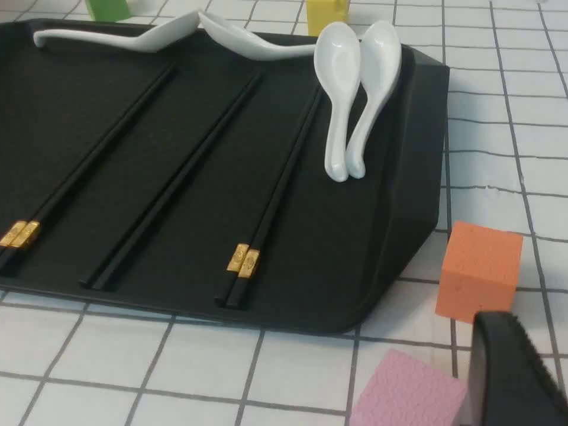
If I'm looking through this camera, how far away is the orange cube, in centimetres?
25.3 centimeters
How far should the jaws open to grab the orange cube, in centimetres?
3.5 centimeters
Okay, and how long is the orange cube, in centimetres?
4.8 centimeters
